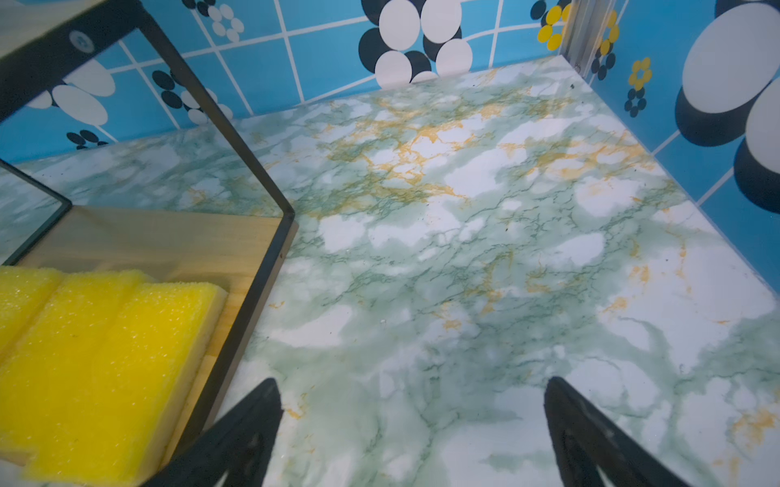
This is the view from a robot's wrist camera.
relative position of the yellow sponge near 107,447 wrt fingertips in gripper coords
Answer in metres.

left: 0.18 meters, down: 0.09 meters and forward: 0.03 meters

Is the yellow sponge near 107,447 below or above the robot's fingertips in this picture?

below

